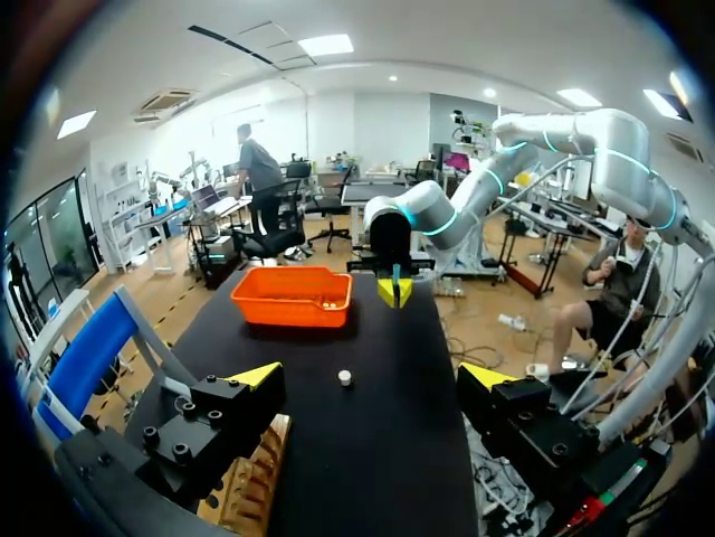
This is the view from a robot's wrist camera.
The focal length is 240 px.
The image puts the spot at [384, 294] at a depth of 1 ft.
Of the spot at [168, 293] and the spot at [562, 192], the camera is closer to the spot at [168, 293].
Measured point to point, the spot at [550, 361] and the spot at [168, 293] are 12 ft apart.
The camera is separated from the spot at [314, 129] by 14 ft.
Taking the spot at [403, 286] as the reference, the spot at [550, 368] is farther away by 3 ft.
